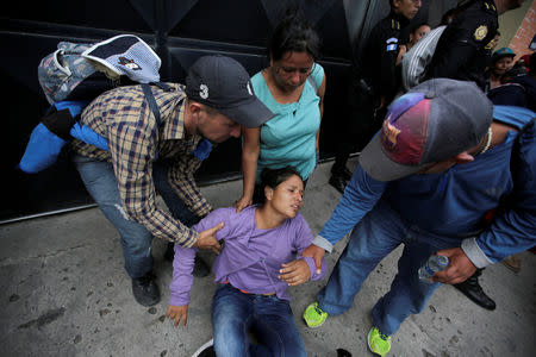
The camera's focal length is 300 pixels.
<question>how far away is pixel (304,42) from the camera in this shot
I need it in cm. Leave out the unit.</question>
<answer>87.8</answer>
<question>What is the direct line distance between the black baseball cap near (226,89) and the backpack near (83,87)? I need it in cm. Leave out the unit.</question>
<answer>41.9</answer>
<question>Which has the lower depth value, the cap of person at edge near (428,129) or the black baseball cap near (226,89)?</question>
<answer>cap of person at edge</answer>
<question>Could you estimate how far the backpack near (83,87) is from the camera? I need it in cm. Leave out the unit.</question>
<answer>83.1</answer>
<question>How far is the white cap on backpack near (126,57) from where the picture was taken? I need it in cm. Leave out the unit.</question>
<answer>84.3</answer>
